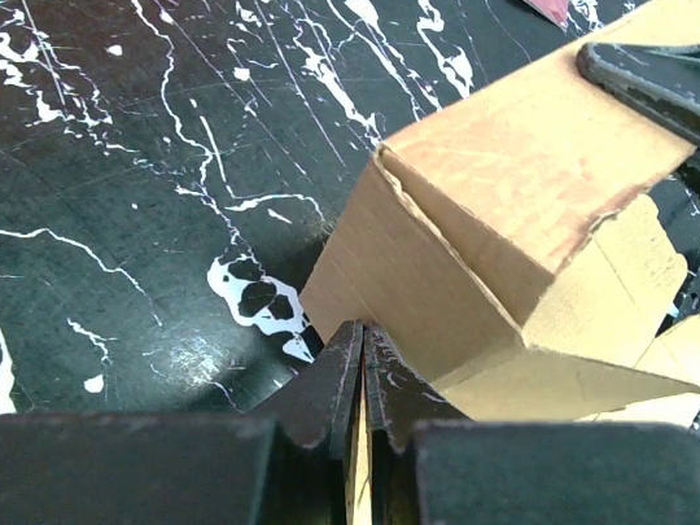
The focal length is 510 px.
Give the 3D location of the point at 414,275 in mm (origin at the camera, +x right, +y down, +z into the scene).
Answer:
(16, 3, 122)

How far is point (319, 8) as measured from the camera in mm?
244

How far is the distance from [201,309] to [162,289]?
15 mm

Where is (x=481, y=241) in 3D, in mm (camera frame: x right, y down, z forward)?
(27, -4, 103)

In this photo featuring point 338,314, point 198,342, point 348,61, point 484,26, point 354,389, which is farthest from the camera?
point 484,26

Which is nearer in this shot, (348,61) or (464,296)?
(464,296)

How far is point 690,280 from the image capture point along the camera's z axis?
1.027 feet

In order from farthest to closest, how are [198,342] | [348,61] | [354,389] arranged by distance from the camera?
[348,61], [198,342], [354,389]

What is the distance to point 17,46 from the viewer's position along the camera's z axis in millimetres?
184

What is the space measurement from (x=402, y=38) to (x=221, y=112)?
110 mm

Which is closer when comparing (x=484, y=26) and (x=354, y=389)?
(x=354, y=389)

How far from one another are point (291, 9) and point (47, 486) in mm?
244

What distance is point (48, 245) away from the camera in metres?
0.172

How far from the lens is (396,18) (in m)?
0.263

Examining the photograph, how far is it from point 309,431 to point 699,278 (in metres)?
0.345

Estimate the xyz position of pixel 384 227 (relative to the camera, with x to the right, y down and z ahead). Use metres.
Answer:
(0.008, -0.008, 0.121)

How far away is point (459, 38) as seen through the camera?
28.0cm

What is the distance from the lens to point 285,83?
0.226 meters

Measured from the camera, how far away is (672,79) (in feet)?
0.435

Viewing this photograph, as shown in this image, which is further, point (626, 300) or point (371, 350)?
point (626, 300)

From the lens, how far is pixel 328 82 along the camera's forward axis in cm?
23.6

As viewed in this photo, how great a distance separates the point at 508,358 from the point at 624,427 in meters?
0.082

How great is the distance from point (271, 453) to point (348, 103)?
8.66 inches
